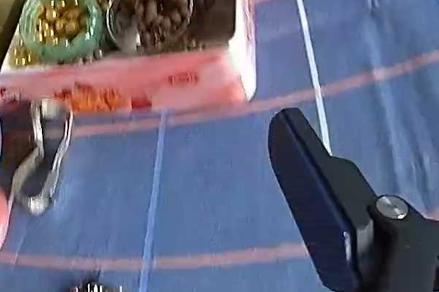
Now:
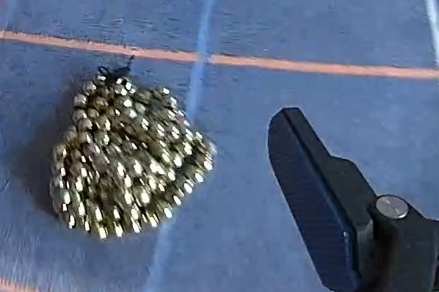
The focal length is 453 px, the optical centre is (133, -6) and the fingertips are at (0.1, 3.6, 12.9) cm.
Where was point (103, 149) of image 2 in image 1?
out of view
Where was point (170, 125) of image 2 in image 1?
out of view
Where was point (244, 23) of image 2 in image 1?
[176, 230]
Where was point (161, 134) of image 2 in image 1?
out of view
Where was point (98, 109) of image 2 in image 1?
out of view
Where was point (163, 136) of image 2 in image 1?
out of view
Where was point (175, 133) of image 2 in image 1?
out of view
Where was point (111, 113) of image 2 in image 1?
out of view
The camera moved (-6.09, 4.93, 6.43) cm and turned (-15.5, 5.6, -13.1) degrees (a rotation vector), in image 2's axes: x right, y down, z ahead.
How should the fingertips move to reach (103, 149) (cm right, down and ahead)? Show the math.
Same point in image 1: out of view, so can't triangulate
Depth by eye ≈ 12.8 cm
Right of the camera ≈ -0.9 cm
Down from the camera ≈ 4.6 cm
Offset = (right, down, depth) - fingertips = (-0.9, 4.6, 12.8) - (0.1, 3.6, 12.9) = (-1.0, 1.0, -0.1) cm
Would the fingertips close on that exact spot? yes
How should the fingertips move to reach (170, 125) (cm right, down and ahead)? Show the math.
Same point in image 1: out of view, so can't triangulate
Depth by eye ≈ 13.3 cm
Right of the camera ≈ 1.1 cm
Down from the camera ≈ 4.0 cm
Offset = (right, down, depth) - fingertips = (1.1, 4.0, 13.3) - (0.1, 3.6, 12.9) = (1.0, 0.4, 0.4) cm
Would the fingertips close on that exact spot? yes
